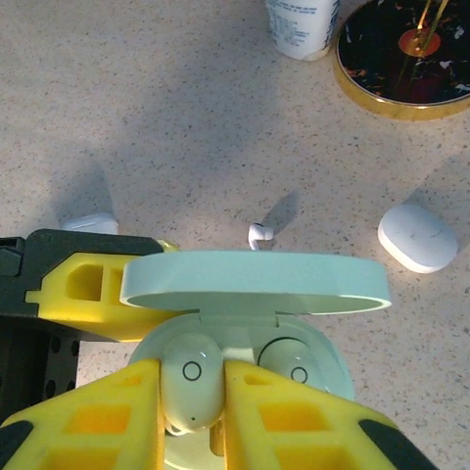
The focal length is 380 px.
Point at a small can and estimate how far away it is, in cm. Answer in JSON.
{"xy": [302, 23], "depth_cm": 36.9}
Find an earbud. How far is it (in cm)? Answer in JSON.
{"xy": [258, 232], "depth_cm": 34.4}
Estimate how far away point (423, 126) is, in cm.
35.7
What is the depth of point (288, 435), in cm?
5.9
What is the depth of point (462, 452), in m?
0.263
